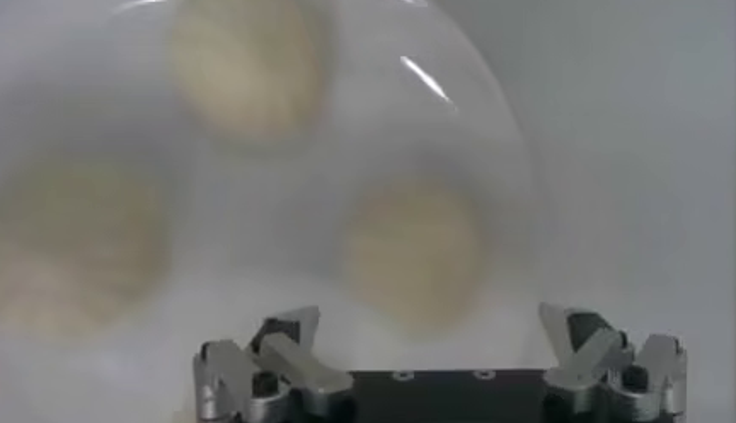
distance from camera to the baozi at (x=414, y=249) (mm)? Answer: 314 millimeters
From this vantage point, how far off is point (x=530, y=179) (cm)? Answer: 33.6 centimeters
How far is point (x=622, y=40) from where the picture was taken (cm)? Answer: 36.5 centimeters
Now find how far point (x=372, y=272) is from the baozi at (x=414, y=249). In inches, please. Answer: 1.1 inches
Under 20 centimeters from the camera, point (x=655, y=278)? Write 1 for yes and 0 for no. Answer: 0
